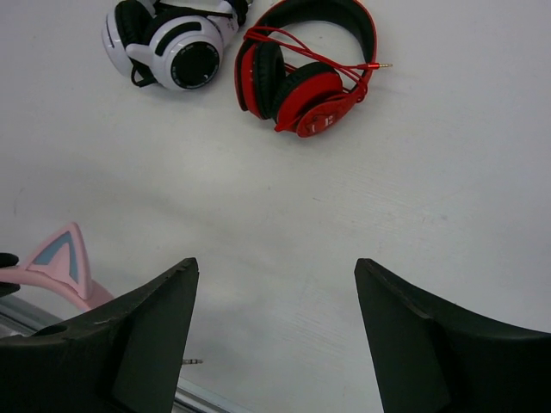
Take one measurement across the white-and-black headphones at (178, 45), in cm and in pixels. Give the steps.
True size ≈ 14.7 cm
Endpoints: (103, 45), (225, 45)
Size in the image = 225 - 103 = 122 px
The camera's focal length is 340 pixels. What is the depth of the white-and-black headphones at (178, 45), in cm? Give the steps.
Depth = focal length × true size / size in the image = 340 × 14.7 / 122 = 41.0 cm
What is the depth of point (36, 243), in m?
0.496
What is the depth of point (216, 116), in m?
0.459
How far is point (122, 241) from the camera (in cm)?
46.8
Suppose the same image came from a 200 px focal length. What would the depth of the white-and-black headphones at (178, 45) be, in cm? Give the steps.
Depth = focal length × true size / size in the image = 200 × 14.7 / 122 = 24.1 cm
